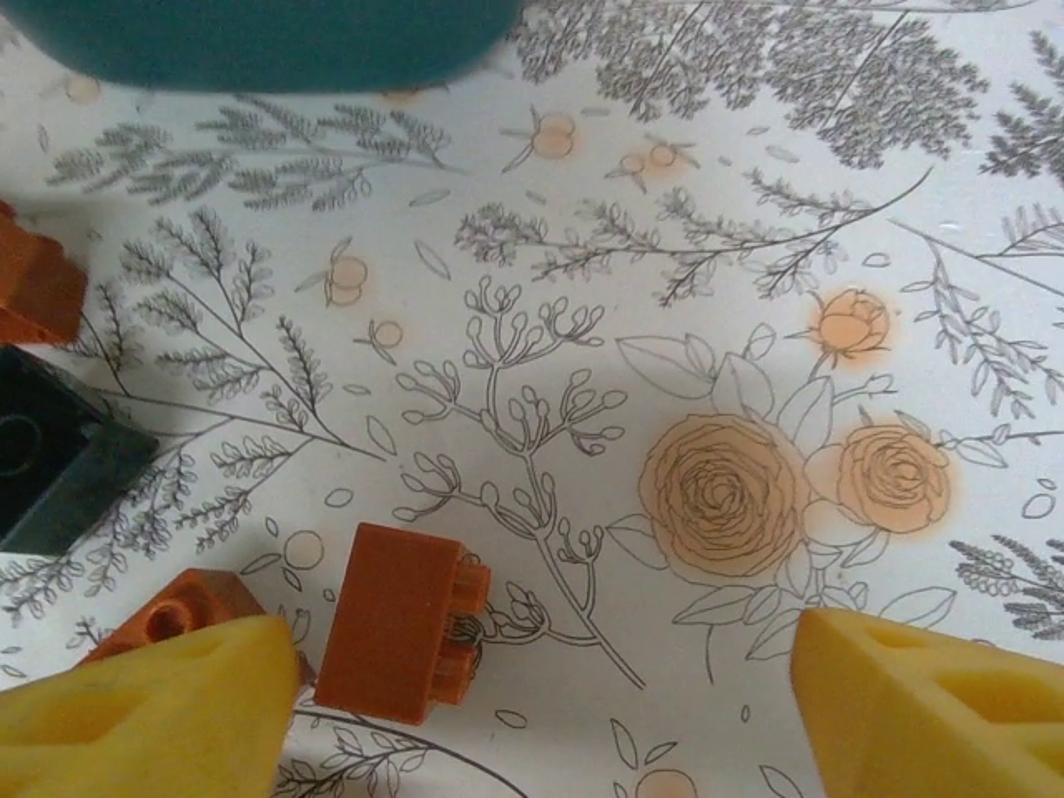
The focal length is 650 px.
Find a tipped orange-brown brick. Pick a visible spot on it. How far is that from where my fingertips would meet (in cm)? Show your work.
Where the fingertips would meet: at (545, 645), depth: about 9.3 cm
Tipped orange-brown brick: at (403, 625), depth: about 11.3 cm
Ahead = object depth - fingertip depth = 11.3 - 9.3 = 2.0 cm
Right of the fingertips: about -2.5 cm
Down from the fingertips: about 0.4 cm
Distance = sqrt(ahead^2 + right^2 + down^2) = sqrt(2.0^2 + (-2.5)^2 + 0.4^2) = 3.2 cm
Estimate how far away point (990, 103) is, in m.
0.184
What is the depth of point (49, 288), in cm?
15.2
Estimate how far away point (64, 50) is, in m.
0.163
